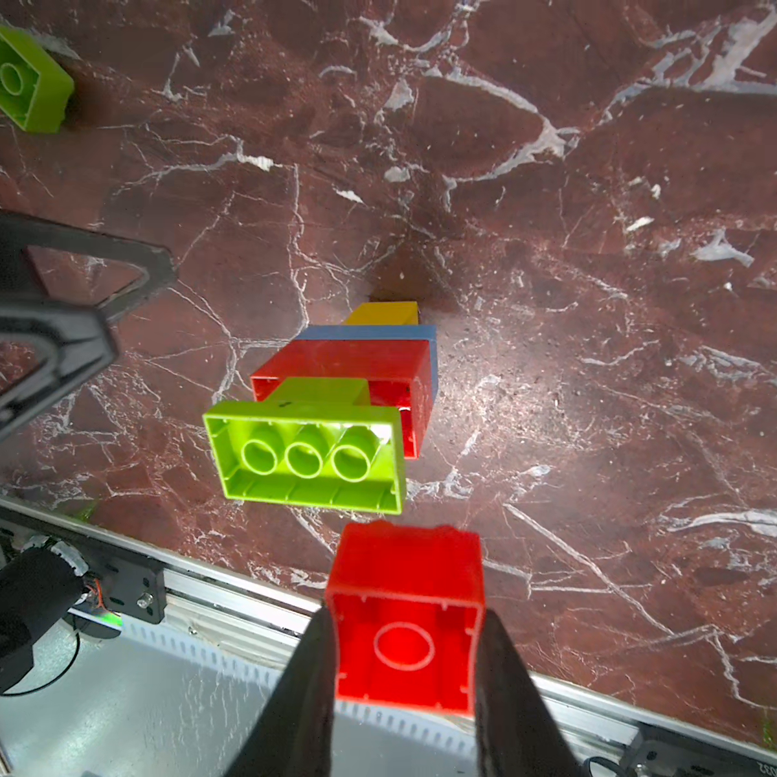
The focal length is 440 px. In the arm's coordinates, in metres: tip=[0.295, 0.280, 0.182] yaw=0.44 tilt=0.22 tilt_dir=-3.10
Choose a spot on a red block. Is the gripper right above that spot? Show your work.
Red block: pixel (406, 592)
Going straight down, the gripper lands at: (405, 630)
Error right in the picture ≈ 0.000 m
Error up in the picture ≈ 0.014 m
Picture right, in the arm's axes = (cos(yaw), sin(yaw)) = (cos(0.44), sin(0.44)) = (0.905, 0.426)
Picture up, in the arm's axes = (-sin(yaw), cos(yaw)) = (-0.426, 0.905)
Move = error right · picture right + error up · picture up = 0.000 · (0.905, 0.426) + 0.014 · (-0.426, 0.905) = (-0.006, 0.013) m
Goal = tip + move = (0.295, 0.280) + (-0.006, 0.013) = (0.289, 0.293) m
Length of the move = √((-0.006)² + 0.013²) = 0.014 m
Lined up (within 0.02 m)? 0.014 < 0.02, so yes
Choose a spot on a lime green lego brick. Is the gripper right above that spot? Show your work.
Lime green lego brick: pixel (21, 79)
Going straight down, the gripper lands at: (405, 630)
Error right in the picture ≈ -0.242 m
Error up in the picture ≈ 0.135 m
Picture right, in the arm's axes = (cos(yaw), sin(yaw)) = (cos(0.44), sin(0.44)) = (0.905, 0.426)
Picture up, in the arm's axes = (-sin(yaw), cos(yaw)) = (-0.426, 0.905)
Move = error right · picture right + error up · picture up = -0.242 · (0.905, 0.426) + 0.135 · (-0.426, 0.905) = (-0.277, 0.019) m
Goal = tip + move = (0.295, 0.280) + (-0.277, 0.019) = (0.018, 0.299) m
Length of the move = √((-0.277)² + 0.019²) = 0.278 m
Lined up (within 0.02 m)? 0.278 ≥ 0.02, so no
